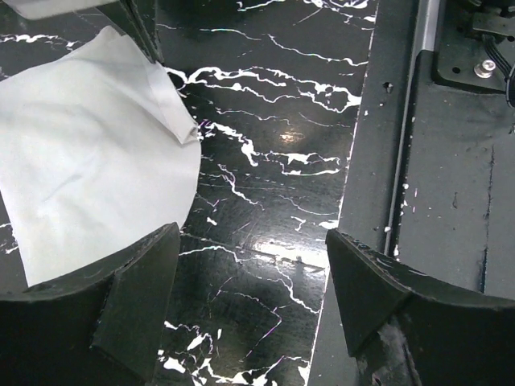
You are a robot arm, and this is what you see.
[INFO] the cloth at (x=100, y=145) lateral offset from the fingertips: 5 inches left
[INFO] remaining stroke from the fingertips to the cloth at (x=100, y=145): 4 inches
